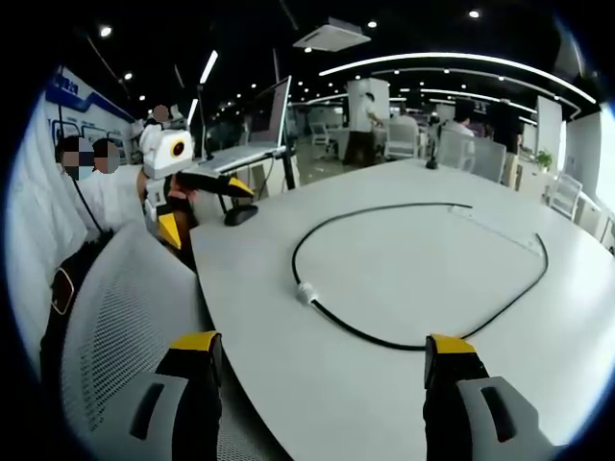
**Question:** How far is the surface at (171, 322) from me, looking through this camera, in cm? Return JSON.
**Answer:** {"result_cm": 20.5}

**Question:** How far back from the lens is the surface at (379, 301), in cm? Return JSON.
**Answer:** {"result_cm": 26.0}

**Question:** what is distance between the surface at (432, 252) and the surface at (226, 354)
Give it in cm. Return JSON.
**Answer:** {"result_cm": 37.2}

**Question:** Estimate the camera's range to the surface at (415, 181). Give it in cm. Return JSON.
**Answer:** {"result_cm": 66.9}

**Question:** depth of the surface at (226, 354)
Give it in cm. Return JSON.
**Answer:** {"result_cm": 20.8}

**Question:** what is distance of the surface at (432, 252) to the camera
Give it in cm. Return JSON.
**Answer:** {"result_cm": 33.2}

